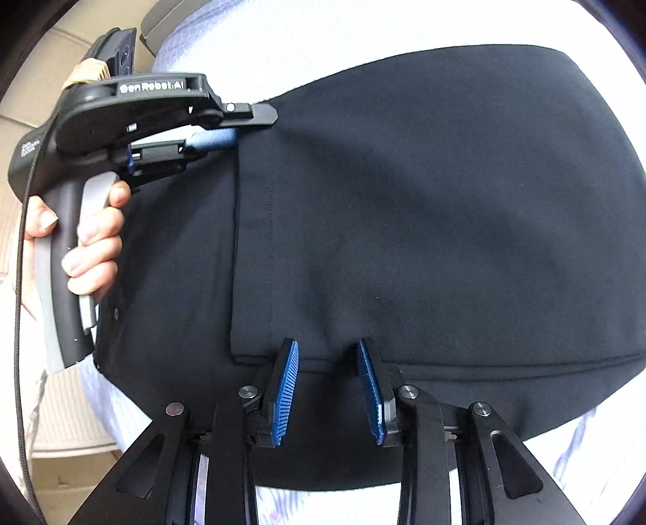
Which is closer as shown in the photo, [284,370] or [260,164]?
[284,370]

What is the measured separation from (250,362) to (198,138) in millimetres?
163

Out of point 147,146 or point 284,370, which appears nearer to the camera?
point 284,370

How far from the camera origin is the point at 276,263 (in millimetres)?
153

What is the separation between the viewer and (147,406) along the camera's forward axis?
0.610ft

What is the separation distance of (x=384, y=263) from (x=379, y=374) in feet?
0.201

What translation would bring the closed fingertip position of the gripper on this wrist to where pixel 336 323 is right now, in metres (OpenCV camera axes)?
(0.004, -0.011, 0.005)

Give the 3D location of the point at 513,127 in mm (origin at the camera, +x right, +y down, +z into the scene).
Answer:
(120, -96, 103)

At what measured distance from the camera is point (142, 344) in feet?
0.597

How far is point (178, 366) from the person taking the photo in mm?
173

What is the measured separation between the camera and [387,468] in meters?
0.107

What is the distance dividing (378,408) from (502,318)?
85 millimetres

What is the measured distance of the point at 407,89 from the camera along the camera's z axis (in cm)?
12.1

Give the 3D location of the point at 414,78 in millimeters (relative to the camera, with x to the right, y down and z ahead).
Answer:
(59, -132, 118)

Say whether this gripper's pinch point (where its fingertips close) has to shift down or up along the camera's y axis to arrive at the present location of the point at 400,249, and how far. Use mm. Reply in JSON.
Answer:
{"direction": "up", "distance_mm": 51}

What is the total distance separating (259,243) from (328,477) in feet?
0.532

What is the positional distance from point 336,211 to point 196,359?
15.1cm

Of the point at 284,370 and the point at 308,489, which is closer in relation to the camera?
the point at 284,370

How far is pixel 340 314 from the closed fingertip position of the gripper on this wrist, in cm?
1.8

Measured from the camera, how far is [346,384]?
0.125 metres

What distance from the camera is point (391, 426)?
67mm

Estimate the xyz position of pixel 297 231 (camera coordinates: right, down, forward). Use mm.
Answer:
(-18, -28, 151)

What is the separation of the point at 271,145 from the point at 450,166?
118 millimetres

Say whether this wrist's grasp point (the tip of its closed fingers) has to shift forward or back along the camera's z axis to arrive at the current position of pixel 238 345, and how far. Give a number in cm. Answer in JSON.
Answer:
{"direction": "forward", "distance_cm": 2.2}

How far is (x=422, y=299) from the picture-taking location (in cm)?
12.2
